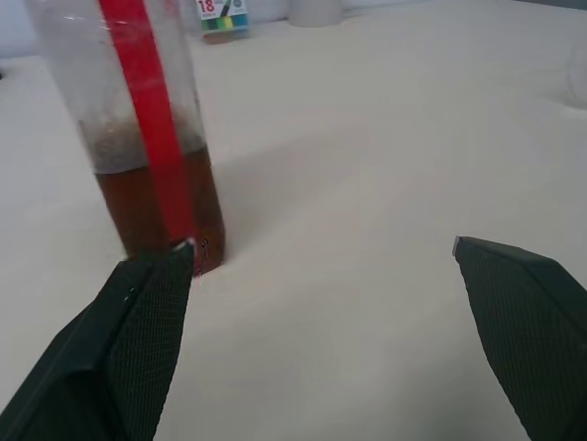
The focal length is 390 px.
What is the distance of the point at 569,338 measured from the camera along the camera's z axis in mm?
62

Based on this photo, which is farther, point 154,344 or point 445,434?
point 445,434

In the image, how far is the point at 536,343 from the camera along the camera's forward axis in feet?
0.227

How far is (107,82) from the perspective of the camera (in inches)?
4.78

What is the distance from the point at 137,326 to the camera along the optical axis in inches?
2.64

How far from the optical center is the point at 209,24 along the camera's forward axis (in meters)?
0.494

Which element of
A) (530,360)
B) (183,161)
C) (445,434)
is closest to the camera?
(530,360)

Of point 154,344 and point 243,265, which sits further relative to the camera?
point 243,265

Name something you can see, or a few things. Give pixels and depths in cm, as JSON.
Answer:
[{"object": "drink", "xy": [154, 209], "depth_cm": 14.8}]

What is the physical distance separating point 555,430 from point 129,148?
0.136 meters

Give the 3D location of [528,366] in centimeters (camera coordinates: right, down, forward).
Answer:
(4.4, 2.7, 7.2)

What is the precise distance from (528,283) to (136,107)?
121mm

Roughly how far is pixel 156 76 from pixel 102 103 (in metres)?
0.019

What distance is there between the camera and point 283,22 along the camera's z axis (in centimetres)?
60.3

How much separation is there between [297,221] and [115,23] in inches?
4.47

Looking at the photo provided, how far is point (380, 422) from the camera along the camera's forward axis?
0.363 ft

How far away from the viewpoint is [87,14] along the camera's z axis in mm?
110

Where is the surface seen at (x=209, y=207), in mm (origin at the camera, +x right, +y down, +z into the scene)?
(-34, -6, 161)
